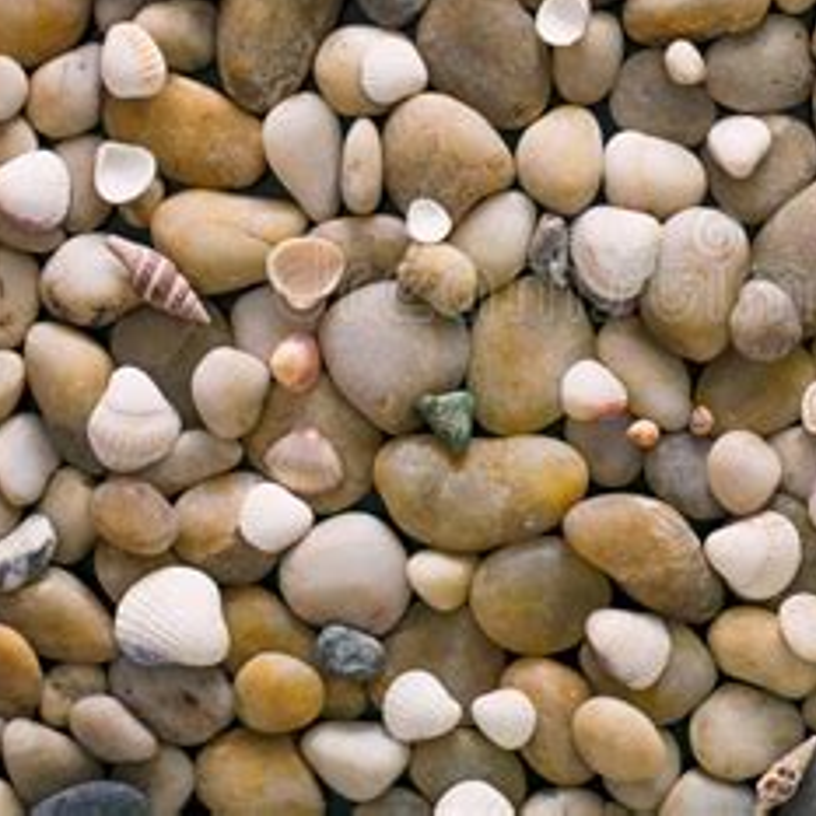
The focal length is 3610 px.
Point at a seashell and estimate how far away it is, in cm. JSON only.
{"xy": [173, 621], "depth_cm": 85.8}
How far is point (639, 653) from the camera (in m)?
0.860
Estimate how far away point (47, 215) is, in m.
0.866
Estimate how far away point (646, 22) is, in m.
0.869
